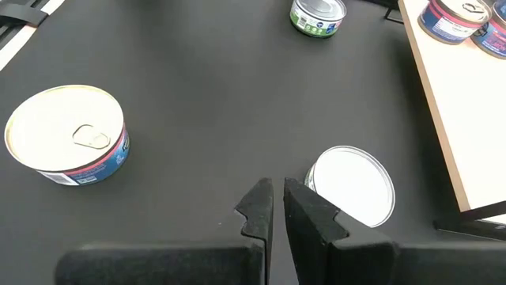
I need the approach-axis distance from the fingertips to the plain-lidded silver can at column 317, row 15. Give it in inches. Leave out the unit.
13
I need the approach-axis distance from the fingertips to the white-lidded tin at column 67, row 139. Give it in inches. Leave out the unit.
4
How far to the side of the end effector does the plain-lidded silver can at column 317, row 15 lie in inches?
right: 3
For alignment with the white-lidded tin at column 67, row 139, what lateral step should the arm take in inches?
left: 6
Up or down, going by the wrist camera, to point the end effector at the plain-lidded silver can at column 317, row 15?
up
